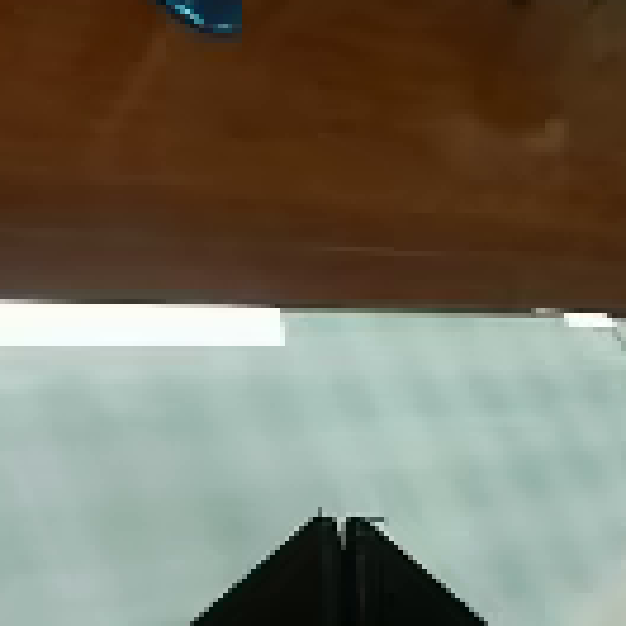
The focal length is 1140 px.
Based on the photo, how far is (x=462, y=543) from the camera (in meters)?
0.804

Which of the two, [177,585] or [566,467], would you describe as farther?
[566,467]

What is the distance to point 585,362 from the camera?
3.393 feet

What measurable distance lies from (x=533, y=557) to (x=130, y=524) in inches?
12.96

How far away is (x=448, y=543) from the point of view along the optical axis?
0.796m

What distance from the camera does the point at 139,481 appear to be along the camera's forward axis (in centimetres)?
68.0

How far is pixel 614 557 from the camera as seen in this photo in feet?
2.923

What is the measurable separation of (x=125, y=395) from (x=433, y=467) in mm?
247

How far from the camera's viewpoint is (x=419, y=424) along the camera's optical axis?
85.4 cm

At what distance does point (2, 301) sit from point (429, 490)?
0.325 metres

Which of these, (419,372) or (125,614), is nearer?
(125,614)

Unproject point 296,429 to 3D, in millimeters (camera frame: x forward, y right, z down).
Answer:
(779, -11, 80)

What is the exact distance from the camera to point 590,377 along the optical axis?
1.026 metres

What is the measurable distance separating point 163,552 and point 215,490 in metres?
0.062

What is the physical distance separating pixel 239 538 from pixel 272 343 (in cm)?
16.7

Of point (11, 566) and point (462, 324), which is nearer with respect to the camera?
point (11, 566)

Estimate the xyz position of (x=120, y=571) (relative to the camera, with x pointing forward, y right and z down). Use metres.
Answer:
(0.636, -0.108, 0.145)

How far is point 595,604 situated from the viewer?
2.762 ft

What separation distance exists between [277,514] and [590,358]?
433 millimetres

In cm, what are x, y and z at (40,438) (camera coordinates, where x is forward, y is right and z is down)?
(65.9, -15.7, 7.3)

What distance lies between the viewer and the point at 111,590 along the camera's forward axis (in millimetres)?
627
